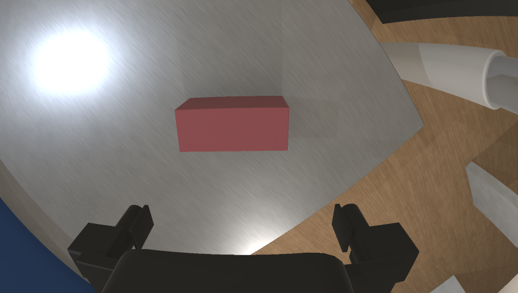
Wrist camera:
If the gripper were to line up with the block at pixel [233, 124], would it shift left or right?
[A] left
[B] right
A
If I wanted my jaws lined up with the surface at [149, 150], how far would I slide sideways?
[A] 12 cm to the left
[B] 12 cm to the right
A
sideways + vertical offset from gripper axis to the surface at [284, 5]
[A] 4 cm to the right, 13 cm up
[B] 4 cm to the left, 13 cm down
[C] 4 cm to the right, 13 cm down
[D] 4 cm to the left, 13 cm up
A
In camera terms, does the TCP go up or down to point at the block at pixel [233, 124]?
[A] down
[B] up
B
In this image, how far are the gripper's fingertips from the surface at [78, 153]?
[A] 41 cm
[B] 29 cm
B
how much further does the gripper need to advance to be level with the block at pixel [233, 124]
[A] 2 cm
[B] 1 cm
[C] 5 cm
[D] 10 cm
D
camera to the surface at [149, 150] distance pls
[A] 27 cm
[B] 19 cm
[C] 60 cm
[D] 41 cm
A
